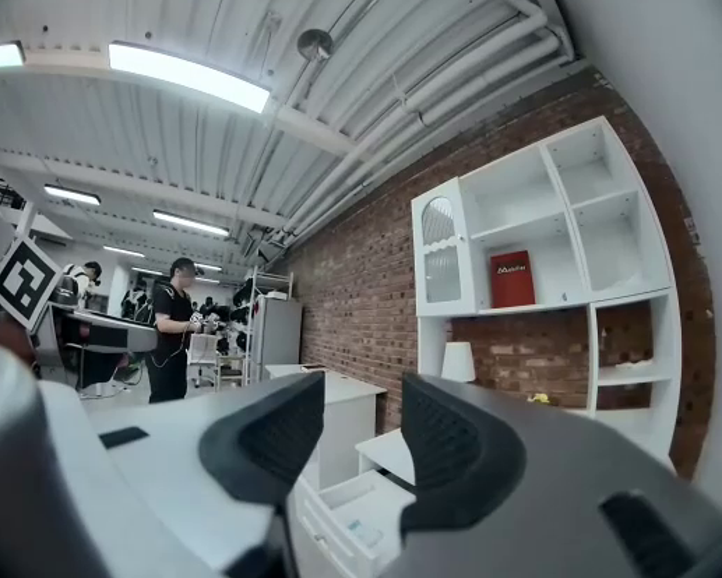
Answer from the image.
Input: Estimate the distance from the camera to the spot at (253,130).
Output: Approximately 5.3 ft.
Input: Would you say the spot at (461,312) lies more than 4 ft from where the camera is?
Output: No.
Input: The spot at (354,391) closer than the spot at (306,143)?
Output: Yes.
